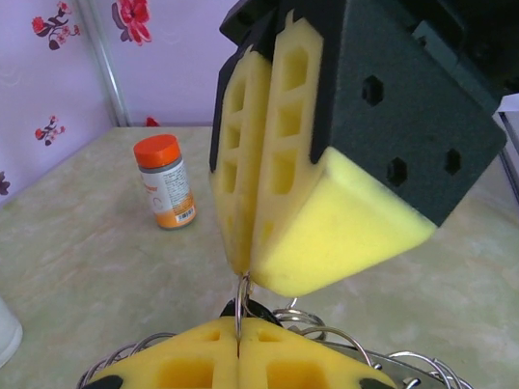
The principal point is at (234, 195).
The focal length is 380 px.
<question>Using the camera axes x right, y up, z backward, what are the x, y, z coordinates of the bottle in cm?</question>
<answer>(-8.5, 4.8, -42.3)</answer>
